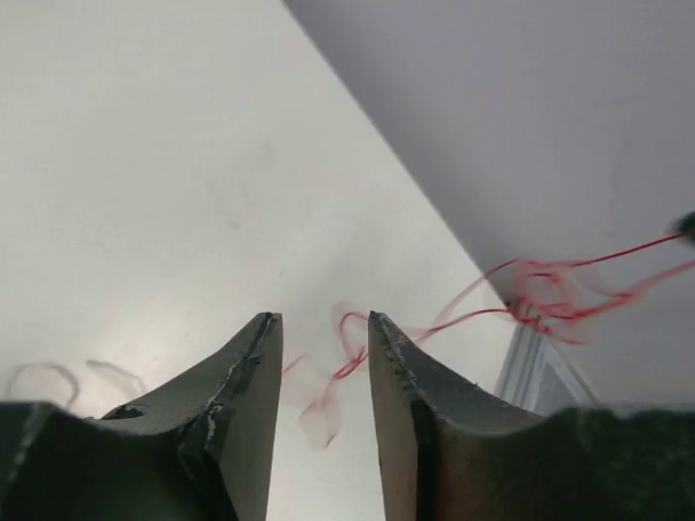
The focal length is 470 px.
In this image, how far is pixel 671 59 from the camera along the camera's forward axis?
512 mm

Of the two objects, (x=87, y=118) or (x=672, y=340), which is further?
(x=672, y=340)

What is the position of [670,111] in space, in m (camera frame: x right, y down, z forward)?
(0.366, -0.169, 0.543)

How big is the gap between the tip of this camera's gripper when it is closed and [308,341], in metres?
0.346

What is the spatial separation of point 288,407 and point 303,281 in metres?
0.132

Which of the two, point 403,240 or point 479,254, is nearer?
point 403,240

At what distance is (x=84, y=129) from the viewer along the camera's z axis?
40.1 cm

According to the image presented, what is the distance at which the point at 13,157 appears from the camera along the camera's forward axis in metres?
0.357

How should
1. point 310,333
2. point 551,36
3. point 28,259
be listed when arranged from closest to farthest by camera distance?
point 28,259
point 310,333
point 551,36

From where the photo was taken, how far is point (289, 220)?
518mm

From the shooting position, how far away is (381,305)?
0.573m

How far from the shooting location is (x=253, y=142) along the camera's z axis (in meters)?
0.519

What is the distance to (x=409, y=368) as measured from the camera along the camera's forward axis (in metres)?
0.096

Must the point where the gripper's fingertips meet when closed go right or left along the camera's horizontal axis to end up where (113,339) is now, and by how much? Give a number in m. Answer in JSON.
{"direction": "left", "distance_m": 0.178}

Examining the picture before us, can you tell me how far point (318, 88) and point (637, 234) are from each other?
479 mm

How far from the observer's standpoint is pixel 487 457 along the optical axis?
0.150 ft

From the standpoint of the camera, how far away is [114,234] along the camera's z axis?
38.9 cm

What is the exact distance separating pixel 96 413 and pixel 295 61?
47.1 cm

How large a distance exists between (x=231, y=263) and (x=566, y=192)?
1.563 feet

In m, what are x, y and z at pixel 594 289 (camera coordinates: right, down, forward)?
(0.387, 0.045, 0.749)

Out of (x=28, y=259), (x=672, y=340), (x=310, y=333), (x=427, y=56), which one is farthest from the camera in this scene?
(x=672, y=340)

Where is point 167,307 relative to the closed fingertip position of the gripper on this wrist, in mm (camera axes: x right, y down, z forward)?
(-148, 21, 251)

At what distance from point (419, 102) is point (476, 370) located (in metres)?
0.383

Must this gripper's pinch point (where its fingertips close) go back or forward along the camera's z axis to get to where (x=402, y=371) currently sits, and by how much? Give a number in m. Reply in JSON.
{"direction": "back", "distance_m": 0.055}

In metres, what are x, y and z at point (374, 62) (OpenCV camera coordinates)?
(0.037, -0.277, 0.662)

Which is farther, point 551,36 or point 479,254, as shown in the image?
point 479,254

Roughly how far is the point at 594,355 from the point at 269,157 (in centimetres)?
66.5
